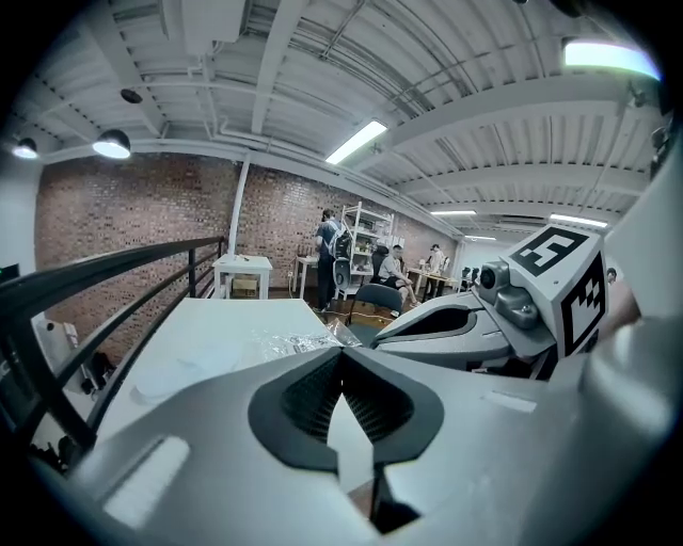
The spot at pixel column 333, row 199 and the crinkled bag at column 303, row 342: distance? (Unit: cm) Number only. 340
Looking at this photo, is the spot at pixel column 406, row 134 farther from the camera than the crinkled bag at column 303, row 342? yep
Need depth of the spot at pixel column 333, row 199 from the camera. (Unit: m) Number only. 3.39
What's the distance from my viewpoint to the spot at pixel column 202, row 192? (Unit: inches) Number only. 83
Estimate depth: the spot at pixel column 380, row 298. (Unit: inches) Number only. 55
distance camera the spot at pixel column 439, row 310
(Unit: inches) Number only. 6
